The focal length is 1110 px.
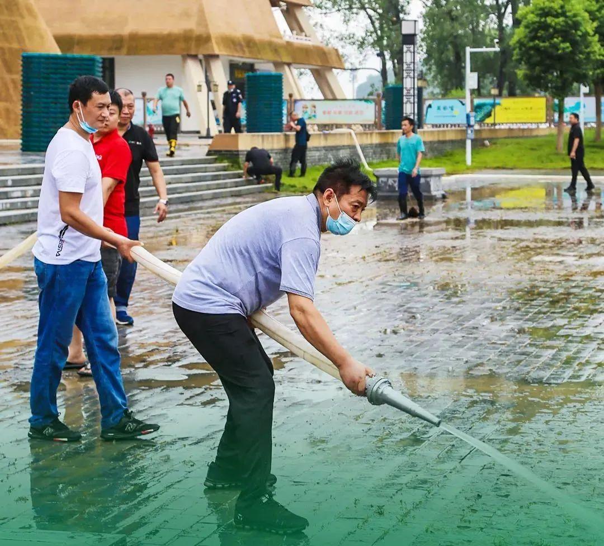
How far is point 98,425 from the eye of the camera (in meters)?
6.17

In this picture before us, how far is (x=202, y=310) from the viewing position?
4.68 meters

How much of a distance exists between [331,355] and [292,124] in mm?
22253

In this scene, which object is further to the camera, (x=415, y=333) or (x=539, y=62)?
(x=539, y=62)

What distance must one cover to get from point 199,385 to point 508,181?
77.5ft

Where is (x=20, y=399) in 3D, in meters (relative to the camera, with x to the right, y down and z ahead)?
(-1.73, 0.78, 6.80)

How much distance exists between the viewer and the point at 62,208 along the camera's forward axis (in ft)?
18.5

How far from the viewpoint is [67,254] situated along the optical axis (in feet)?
18.9

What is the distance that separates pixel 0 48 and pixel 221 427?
23.0m

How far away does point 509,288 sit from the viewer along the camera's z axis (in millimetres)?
11367

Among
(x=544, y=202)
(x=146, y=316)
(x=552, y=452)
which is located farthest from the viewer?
(x=544, y=202)

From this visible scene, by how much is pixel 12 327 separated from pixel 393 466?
16.0 feet

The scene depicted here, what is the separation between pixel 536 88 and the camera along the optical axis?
40.1m

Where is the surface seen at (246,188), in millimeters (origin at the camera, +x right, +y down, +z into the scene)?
(-1196, -1827, 23797)

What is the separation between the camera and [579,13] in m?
37.0

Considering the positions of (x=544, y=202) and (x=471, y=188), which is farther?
(x=471, y=188)

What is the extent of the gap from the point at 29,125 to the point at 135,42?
18.3 metres

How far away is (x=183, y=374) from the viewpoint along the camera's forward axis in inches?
297

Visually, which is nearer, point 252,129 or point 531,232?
point 531,232

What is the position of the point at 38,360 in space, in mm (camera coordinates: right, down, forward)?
(-1388, 460, 5840)

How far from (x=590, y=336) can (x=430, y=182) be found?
50.5 ft

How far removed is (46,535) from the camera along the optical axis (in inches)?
174

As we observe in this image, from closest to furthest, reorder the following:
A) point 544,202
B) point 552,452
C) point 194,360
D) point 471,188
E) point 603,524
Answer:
point 603,524
point 552,452
point 194,360
point 544,202
point 471,188
